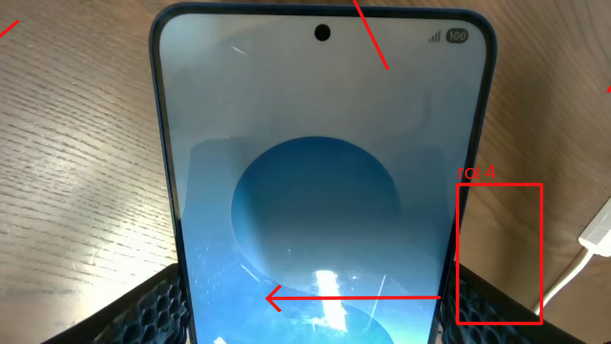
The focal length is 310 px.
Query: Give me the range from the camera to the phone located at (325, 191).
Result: 7.8 centimetres
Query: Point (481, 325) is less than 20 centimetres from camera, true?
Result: yes
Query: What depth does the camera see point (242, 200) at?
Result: 8.0 centimetres
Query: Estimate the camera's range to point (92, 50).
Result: 17.1 centimetres
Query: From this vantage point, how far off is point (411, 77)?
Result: 6.9 centimetres
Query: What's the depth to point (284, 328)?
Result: 9.3 centimetres
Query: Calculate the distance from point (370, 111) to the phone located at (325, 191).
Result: 2.3 centimetres
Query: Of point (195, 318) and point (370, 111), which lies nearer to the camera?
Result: point (370, 111)
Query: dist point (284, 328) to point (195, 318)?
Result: 2.7 centimetres
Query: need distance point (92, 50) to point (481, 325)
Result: 21.5 centimetres
